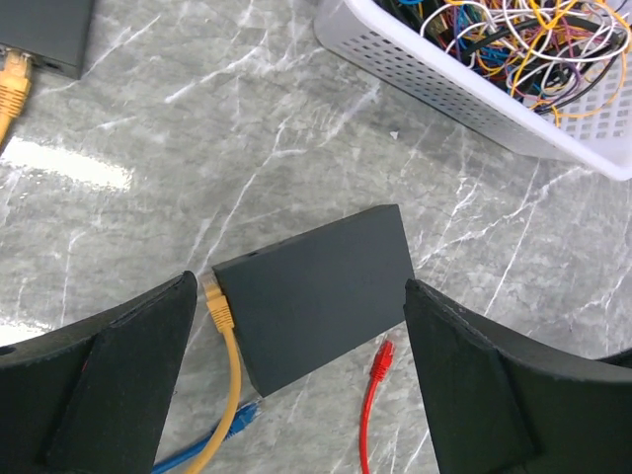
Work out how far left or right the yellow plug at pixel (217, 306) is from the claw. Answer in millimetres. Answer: It's 60 millimetres to the left.
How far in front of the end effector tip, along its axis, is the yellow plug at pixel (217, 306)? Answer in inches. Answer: I'd say 1.9 inches.
